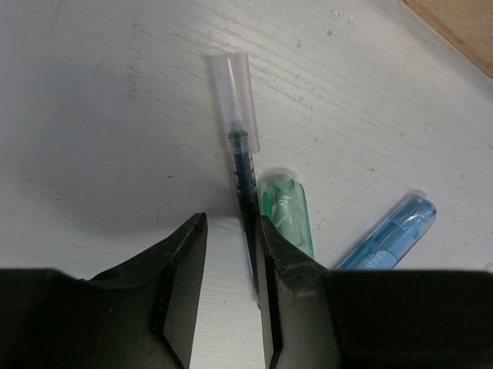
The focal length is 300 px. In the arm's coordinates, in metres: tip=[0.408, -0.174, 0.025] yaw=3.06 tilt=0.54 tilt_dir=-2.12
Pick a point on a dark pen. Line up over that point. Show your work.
Dark pen: at (240, 150)
Spot straight below the gripper: (227, 216)
Gap right in the picture ~ 0.006 m
Gap up in the picture ~ 0.037 m
Picture right, in the arm's axes = (cos(yaw), sin(yaw)) = (cos(3.06), sin(3.06)) = (-0.997, 0.082)
Picture up, in the arm's axes = (-sin(yaw), cos(yaw)) = (-0.082, -0.997)
Move = gap right * picture right + gap up * picture up = 0.006 * (-0.997, 0.082) + 0.037 * (-0.082, -0.997) = (-0.009, -0.036) m
New position = tip + move = (0.408, -0.174) + (-0.009, -0.036) = (0.399, -0.210) m
Distance to move = sqrt((-0.009)**2 + (-0.036)**2) = 0.037 m
Lined up to begin with (within 0.02 m)? 0.037 >= 0.02, so no
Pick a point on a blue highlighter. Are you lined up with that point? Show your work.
Blue highlighter: at (393, 234)
Spot straight below the gripper: (227, 216)
Gap right in the picture ~ 0.094 m
Gap up in the picture ~ -0.018 m
Picture right, in the arm's axes = (cos(yaw), sin(yaw)) = (cos(3.06), sin(3.06)) = (-0.997, 0.082)
Picture up, in the arm's axes = (-sin(yaw), cos(yaw)) = (-0.082, -0.997)
Move = gap right * picture right + gap up * picture up = 0.094 * (-0.997, 0.082) + (-0.018) * (-0.082, -0.997) = (-0.092, 0.026) m
New position = tip + move = (0.408, -0.174) + (-0.092, 0.026) = (0.316, -0.148) m
Distance to move = sqrt((-0.092)**2 + 0.026**2) = 0.096 m
Lined up (within 0.02 m)? 0.096 >= 0.02, so no
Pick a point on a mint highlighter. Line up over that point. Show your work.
Mint highlighter: at (286, 211)
Spot straight below the gripper: (227, 216)
Gap right in the picture ~ 0.029 m
Gap up in the picture ~ 0.003 m
Picture right, in the arm's axes = (cos(yaw), sin(yaw)) = (cos(3.06), sin(3.06)) = (-0.997, 0.082)
Picture up, in the arm's axes = (-sin(yaw), cos(yaw)) = (-0.082, -0.997)
Move = gap right * picture right + gap up * picture up = 0.029 * (-0.997, 0.082) + 0.003 * (-0.082, -0.997) = (-0.029, -0.001) m
New position = tip + move = (0.408, -0.174) + (-0.029, -0.001) = (0.379, -0.175) m
Distance to move = sqrt((-0.029)**2 + (-0.001)**2) = 0.029 m
Lined up to begin with (within 0.02 m)? 0.029 >= 0.02, so no
